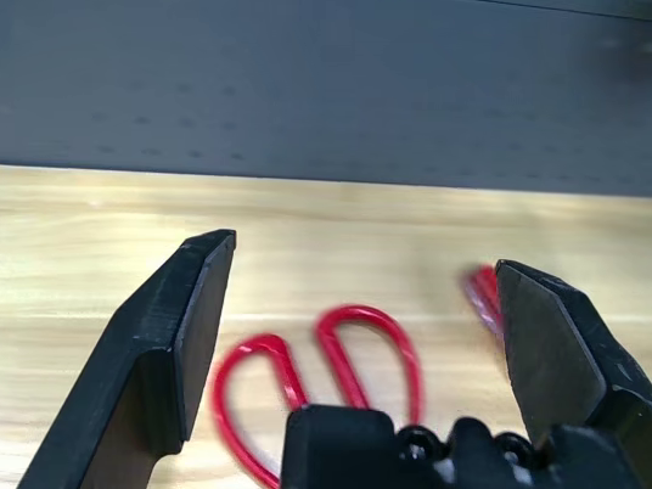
Calculate the distance from point (258, 95) to point (96, 467). In inches, please. Tell me briefly.
Roughly 8.7 inches in a straight line.
Is point (96, 467) less than 4 inches out from the lens?
Yep
If you stretched a string from point (209, 13) straight to point (5, 91), how long would it be? In inches, please. Tell me briefly.
About 4.6 inches.
